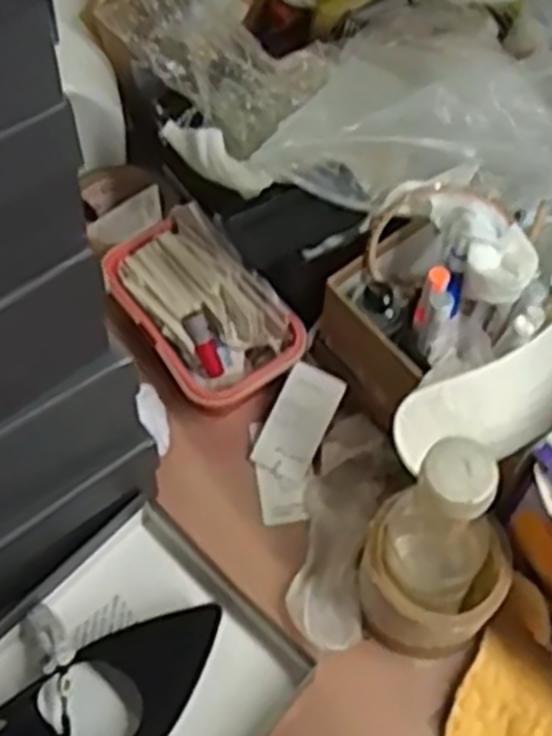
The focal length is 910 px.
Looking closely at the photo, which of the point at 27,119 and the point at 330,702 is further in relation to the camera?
the point at 330,702

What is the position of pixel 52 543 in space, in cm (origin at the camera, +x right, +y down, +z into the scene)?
(-14.0, 10.9, 59.2)

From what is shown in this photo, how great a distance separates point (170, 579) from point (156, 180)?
33.0 centimetres

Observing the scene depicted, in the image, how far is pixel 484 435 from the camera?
560 mm

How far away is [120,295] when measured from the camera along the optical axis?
2.285 feet

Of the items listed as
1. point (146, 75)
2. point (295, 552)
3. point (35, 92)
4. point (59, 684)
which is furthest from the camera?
point (146, 75)

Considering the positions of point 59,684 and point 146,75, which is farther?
point 146,75

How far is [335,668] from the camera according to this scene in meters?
0.61

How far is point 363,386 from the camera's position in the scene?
68.0cm

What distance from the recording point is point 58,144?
1.219 feet

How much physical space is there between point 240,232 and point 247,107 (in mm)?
130

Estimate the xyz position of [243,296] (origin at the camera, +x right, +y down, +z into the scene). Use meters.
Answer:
(-0.025, -0.055, 0.687)

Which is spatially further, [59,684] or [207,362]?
[207,362]

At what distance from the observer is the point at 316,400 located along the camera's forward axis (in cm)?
67.6

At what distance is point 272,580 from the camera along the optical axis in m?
0.64

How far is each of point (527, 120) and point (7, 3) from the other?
0.42 m

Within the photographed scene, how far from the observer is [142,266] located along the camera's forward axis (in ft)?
2.36

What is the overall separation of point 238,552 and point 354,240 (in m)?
0.23

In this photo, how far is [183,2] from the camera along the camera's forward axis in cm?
71.8

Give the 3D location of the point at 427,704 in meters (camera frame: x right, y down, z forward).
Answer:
(0.097, 0.212, 0.604)

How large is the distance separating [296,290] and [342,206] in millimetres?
70

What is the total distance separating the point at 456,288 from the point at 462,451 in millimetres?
153

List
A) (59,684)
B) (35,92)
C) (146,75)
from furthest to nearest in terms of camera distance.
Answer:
(146,75)
(59,684)
(35,92)
